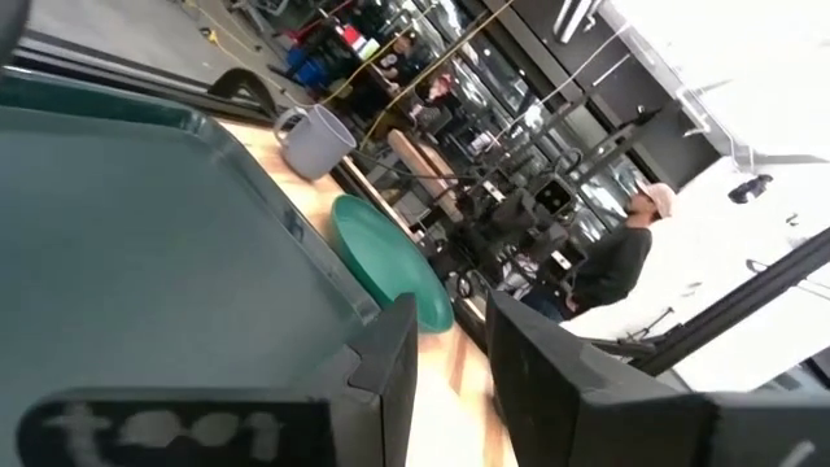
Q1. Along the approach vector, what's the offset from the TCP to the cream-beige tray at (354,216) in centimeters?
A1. I don't see the cream-beige tray anywhere in the frame.

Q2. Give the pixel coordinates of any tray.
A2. (130,260)

